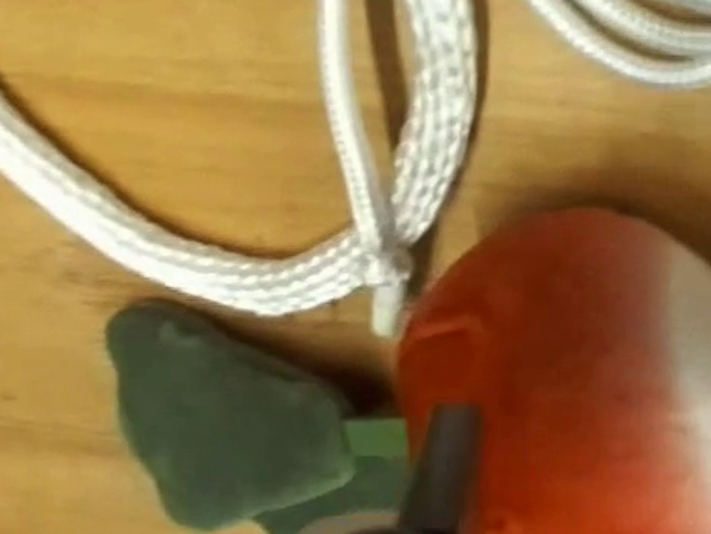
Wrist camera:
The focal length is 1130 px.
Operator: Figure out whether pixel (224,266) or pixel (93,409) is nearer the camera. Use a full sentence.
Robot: Of pixel (93,409) and pixel (224,266), nearest the camera position is pixel (224,266).
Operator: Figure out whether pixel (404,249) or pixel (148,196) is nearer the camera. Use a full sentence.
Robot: Of pixel (148,196) and pixel (404,249), nearest the camera position is pixel (404,249).
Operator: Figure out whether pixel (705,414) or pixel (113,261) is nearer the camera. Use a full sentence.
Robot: Of pixel (113,261) and pixel (705,414), nearest the camera position is pixel (705,414).
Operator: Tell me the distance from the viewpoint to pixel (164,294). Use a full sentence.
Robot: The estimated depth of pixel (164,294) from the camera is 324 mm.
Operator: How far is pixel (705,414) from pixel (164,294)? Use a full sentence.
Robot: As the crow flies, pixel (705,414) to pixel (164,294) is 171 mm.
